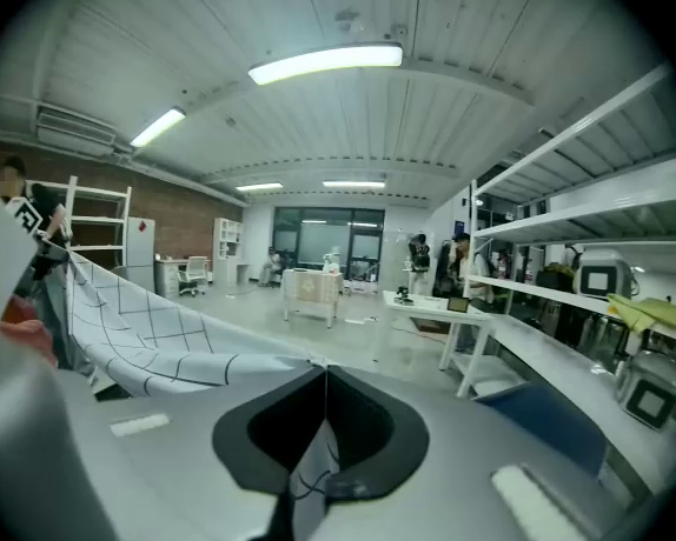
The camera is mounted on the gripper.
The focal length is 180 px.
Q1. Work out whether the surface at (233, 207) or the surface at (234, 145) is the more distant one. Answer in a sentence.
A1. That's the surface at (233, 207).

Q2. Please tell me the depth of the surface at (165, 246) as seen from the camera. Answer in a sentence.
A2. The surface at (165, 246) sits about 2.95 m away.

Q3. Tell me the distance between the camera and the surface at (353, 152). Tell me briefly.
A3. Around 2.69 m.

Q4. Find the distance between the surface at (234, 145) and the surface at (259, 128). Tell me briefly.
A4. About 0.73 m apart.

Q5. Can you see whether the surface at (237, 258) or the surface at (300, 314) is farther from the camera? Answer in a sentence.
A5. The surface at (237, 258), it's more distant.

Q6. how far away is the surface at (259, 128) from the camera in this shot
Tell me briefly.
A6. 2.09 m from the camera.

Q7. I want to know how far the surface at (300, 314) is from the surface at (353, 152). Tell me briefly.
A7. Straight line: 2.92 m.

